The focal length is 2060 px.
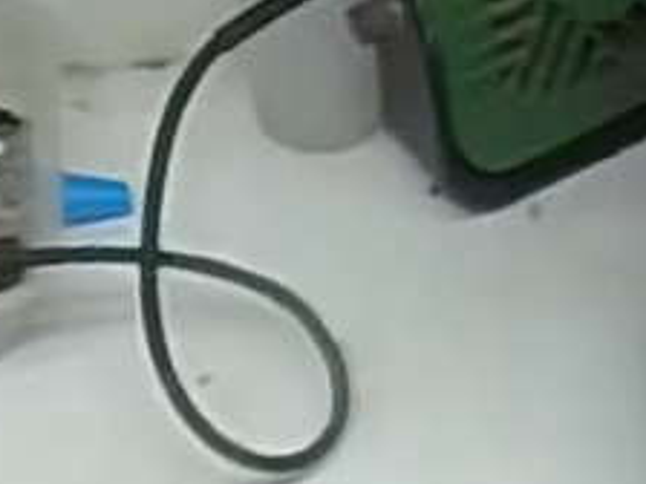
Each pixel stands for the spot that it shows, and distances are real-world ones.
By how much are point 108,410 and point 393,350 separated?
0.070 m

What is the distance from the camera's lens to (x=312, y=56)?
55.1cm

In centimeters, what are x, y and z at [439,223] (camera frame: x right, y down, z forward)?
(3.0, -0.5, 53.7)

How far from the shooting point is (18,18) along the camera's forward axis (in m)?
0.556

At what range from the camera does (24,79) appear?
56.1 cm

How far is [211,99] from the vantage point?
565mm

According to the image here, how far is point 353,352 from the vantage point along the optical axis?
0.506m

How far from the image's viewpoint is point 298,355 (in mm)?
496

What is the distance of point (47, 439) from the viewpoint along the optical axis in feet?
1.653

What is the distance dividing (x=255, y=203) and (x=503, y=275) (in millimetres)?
68

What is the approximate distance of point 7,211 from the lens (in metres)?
0.535

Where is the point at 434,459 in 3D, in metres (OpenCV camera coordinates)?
(0.026, 0.051, 0.486)

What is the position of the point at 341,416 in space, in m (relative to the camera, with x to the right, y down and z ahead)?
(0.005, 0.041, 0.491)

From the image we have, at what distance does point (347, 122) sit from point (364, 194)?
21mm

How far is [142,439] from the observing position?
0.498 m
